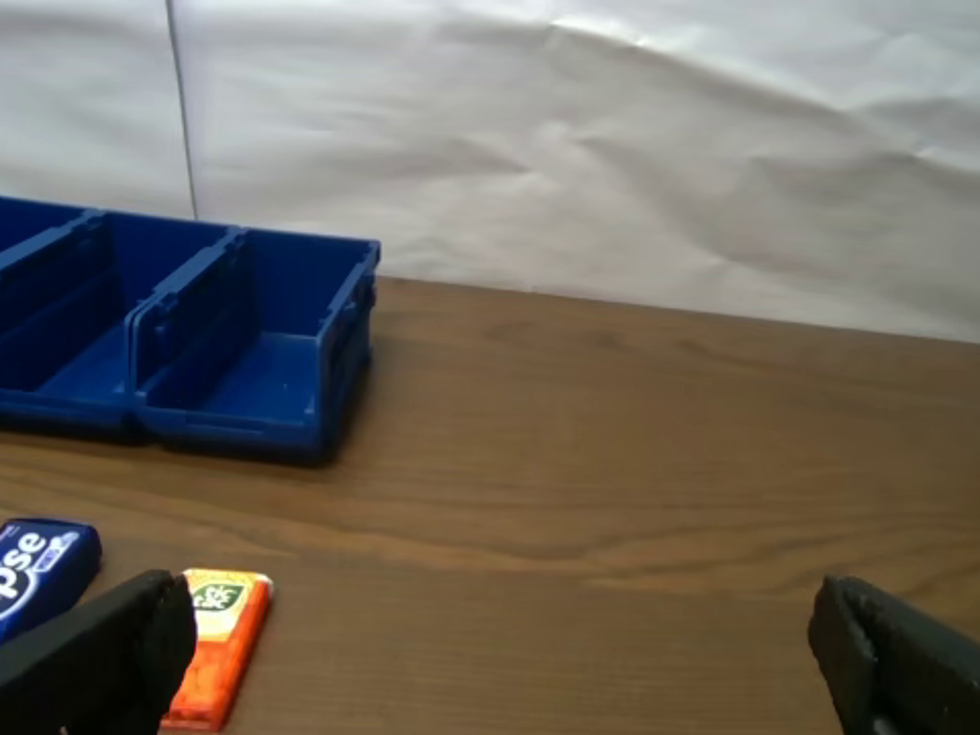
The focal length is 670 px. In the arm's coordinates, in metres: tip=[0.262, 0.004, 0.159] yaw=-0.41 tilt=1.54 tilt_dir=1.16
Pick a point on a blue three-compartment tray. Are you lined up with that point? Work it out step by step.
Blue three-compartment tray: pixel (354, 348)
Where the gripper would land if lowered straight down: below the picture
Offset right in the picture ~ -0.088 m
Offset up in the picture ~ 0.292 m
Picture right, in the arm's axes = (cos(yaw), sin(yaw)) = (cos(-0.41), sin(-0.41)) = (0.917, -0.399)
Picture up, in the arm's axes = (-sin(yaw), cos(yaw)) = (0.399, 0.917)
Move = offset right * picture right + offset up * picture up = -0.088 * (0.917, -0.399) + 0.292 * (0.399, 0.917) = (0.036, 0.303) m
Target = tip + move = (0.262, 0.004) + (0.036, 0.303) = (0.298, 0.307) m
Distance to move = sqrt(0.036**2 + 0.303**2) = 0.305 m
Lined up (within 0.02 m)? 0.305 >= 0.02, so no
